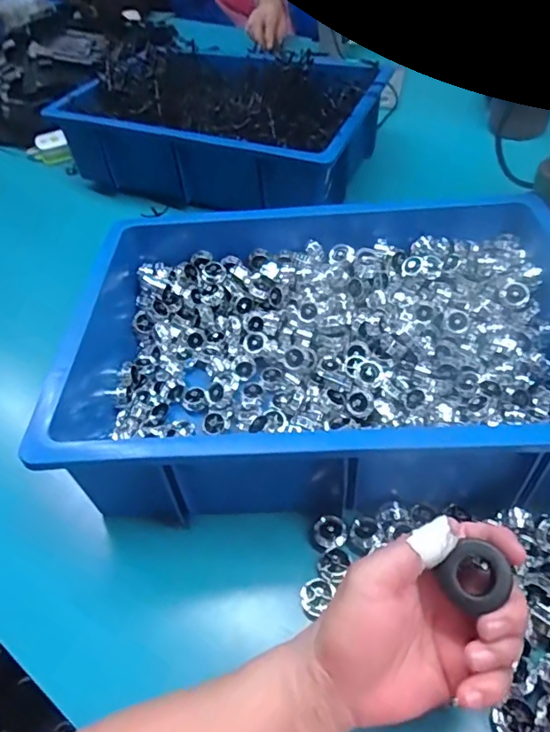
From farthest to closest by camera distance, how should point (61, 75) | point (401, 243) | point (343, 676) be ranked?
point (61, 75), point (401, 243), point (343, 676)

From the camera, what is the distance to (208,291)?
1.853 ft

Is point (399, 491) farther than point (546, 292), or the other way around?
point (546, 292)

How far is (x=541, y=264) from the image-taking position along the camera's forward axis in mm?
527

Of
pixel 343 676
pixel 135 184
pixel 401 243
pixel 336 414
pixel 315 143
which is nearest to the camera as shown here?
pixel 343 676

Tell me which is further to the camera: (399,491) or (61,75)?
(61,75)

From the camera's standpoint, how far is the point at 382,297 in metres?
0.531

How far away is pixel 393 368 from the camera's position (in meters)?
0.501

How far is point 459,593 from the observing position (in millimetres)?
281

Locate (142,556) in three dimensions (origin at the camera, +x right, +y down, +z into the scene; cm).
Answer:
(-11.6, 16.7, 46.2)

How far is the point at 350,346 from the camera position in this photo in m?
0.506

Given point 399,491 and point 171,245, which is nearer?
point 399,491

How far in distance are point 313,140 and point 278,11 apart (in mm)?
782

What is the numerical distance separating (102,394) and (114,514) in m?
0.111

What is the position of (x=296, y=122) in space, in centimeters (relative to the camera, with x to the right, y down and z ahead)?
(3.0, -33.4, 72.2)

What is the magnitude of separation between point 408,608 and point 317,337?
0.941 ft

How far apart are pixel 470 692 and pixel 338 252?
1.337 ft

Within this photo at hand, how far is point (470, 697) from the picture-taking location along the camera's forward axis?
0.261m

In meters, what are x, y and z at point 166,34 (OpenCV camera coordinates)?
(-0.246, -0.753, 1.194)

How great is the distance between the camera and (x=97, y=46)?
1.064 m

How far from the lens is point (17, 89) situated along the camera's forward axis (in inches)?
41.75

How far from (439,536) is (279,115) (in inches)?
24.65

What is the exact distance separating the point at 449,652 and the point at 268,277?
388 mm
